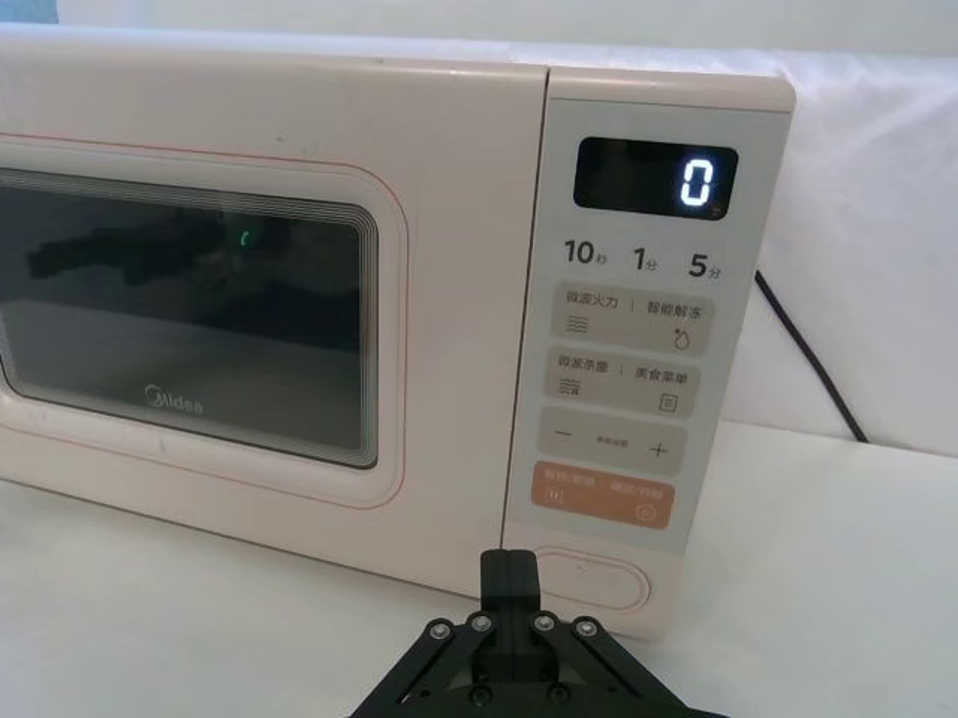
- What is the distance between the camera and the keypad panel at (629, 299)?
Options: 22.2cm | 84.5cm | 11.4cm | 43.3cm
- 22.2cm
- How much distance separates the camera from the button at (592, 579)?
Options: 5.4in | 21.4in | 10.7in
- 10.7in
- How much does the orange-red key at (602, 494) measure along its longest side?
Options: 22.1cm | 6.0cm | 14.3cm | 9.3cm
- 6.0cm
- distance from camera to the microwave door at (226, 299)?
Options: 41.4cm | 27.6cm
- 27.6cm
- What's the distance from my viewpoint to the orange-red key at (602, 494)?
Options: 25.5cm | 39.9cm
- 25.5cm
